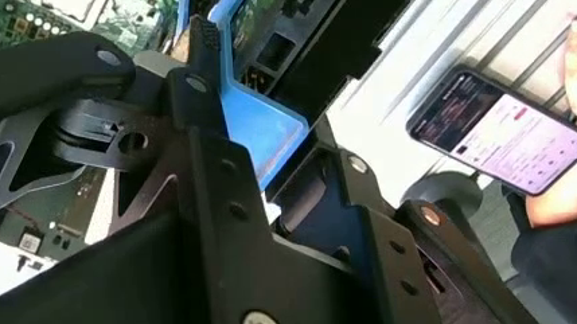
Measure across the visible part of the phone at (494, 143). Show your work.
True size ≈ 8.0 cm
Endpoints: (480, 171), (520, 97)
Size in the image = √((520 - 480)² + (171 - 97)²) = 84 px
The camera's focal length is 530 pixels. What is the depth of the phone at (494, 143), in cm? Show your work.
Distance = focal length × true size / size in the image = 530 × 8.0 / 84 = 50.5 cm
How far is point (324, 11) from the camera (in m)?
0.125
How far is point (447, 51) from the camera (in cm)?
45.2
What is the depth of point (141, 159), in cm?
10.8
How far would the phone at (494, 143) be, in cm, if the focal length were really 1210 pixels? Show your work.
Distance = focal length × true size / size in the image = 1210 × 8.0 / 84 = 115.2 cm
